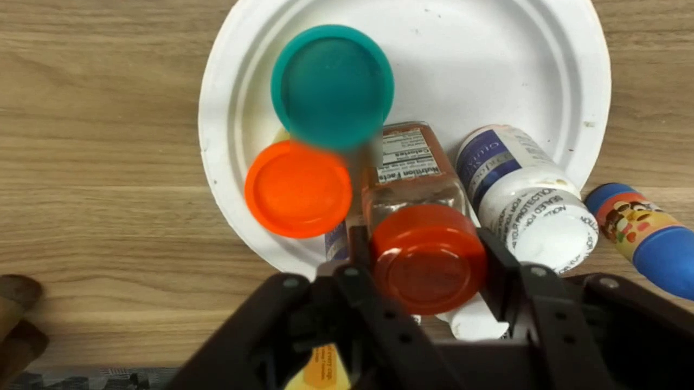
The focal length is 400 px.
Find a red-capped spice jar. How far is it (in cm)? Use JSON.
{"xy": [427, 249], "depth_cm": 14.2}
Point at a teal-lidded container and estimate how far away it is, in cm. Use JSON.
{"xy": [331, 84], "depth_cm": 16.4}
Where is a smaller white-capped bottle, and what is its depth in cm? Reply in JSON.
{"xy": [524, 195], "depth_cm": 17.3}
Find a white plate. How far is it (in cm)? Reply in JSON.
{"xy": [500, 61], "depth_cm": 21.2}
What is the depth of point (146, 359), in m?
0.322
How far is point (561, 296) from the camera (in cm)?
10.7
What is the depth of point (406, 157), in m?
0.187
